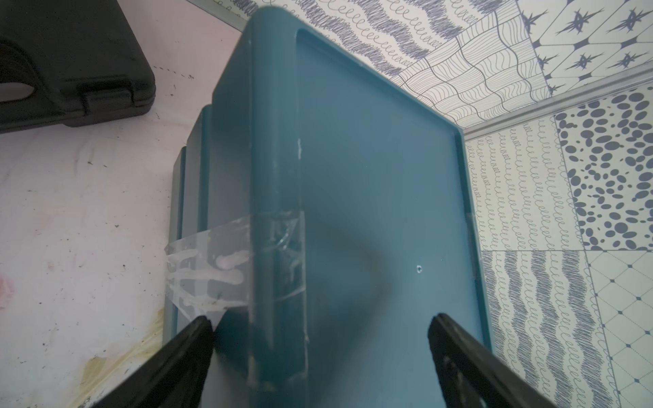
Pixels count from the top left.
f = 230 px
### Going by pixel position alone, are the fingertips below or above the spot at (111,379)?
above

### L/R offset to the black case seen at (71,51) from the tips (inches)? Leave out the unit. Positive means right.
-7.2

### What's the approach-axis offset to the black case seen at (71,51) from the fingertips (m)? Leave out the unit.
0.133

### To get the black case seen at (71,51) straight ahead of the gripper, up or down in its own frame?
up

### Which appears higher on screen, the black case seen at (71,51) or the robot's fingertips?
the black case seen at (71,51)

